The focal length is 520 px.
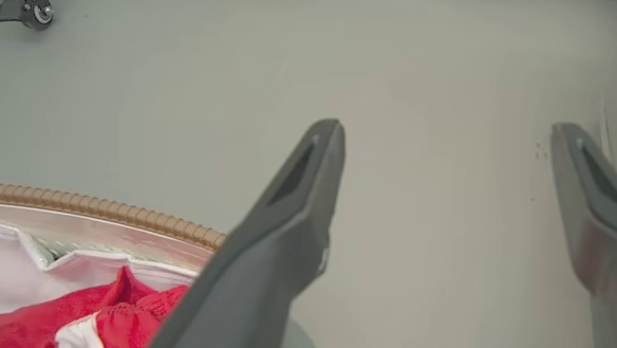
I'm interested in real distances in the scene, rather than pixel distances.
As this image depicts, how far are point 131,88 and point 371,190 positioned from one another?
29.4cm

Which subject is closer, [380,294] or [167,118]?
[380,294]

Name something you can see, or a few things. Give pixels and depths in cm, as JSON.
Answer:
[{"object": "basket", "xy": [25, 200], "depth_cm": 37.2}]

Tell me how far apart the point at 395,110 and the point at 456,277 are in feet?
0.61

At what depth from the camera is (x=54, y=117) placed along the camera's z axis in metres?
0.61

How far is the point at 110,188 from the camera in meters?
0.55

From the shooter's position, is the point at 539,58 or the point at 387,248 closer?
the point at 387,248

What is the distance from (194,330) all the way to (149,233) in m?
0.29

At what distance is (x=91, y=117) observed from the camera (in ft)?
1.96

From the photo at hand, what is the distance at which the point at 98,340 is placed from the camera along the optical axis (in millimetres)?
312

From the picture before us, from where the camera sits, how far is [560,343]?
398 millimetres

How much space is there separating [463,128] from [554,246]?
146 millimetres

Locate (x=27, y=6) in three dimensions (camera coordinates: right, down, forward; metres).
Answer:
(-0.314, -0.192, 0.643)

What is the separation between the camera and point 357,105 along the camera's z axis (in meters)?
0.55

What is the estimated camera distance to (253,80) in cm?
58.9

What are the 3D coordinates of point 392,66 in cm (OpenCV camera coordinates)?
(9.2, -11.9, 57.0)

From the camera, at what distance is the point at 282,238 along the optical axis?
8.4cm

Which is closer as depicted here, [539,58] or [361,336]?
[361,336]
